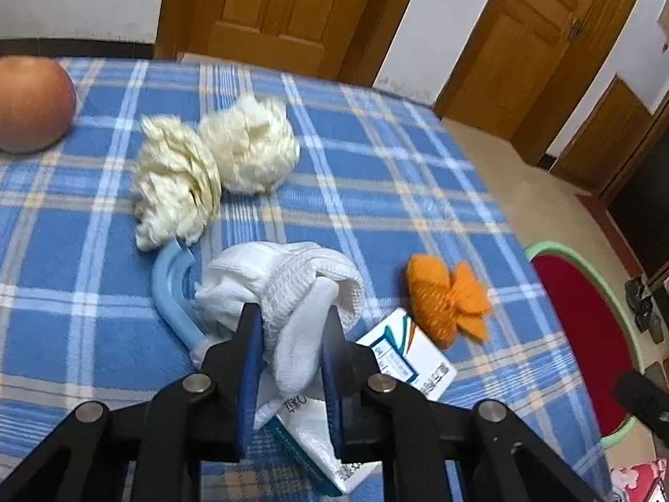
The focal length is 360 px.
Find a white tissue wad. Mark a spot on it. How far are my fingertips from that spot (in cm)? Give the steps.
Where the fingertips would meet: at (294, 316), depth: about 13.1 cm
White tissue wad: at (251, 143), depth: about 19.6 cm
Ahead = object depth - fingertip depth = 19.6 - 13.1 = 6.5 cm
Right of the fingertips: about -2.4 cm
Down from the fingertips: about -7.9 cm
Straight-line distance = sqrt(ahead^2 + right^2 + down^2) = sqrt(6.5^2 + (-2.4)^2 + (-7.9)^2) = 10.5 cm
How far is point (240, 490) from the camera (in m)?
0.116
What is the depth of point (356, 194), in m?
0.261
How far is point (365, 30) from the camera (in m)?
1.444
